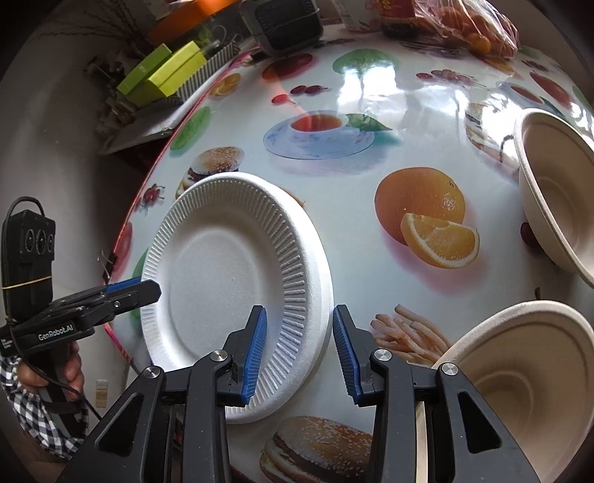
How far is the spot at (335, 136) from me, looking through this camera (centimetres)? 18.0 cm or so.
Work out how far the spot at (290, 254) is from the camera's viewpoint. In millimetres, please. Approximately 118 mm.
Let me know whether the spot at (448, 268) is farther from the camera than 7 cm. Yes.
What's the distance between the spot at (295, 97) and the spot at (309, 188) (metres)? It comes to 0.140 m.
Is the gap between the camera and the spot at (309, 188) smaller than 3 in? No.
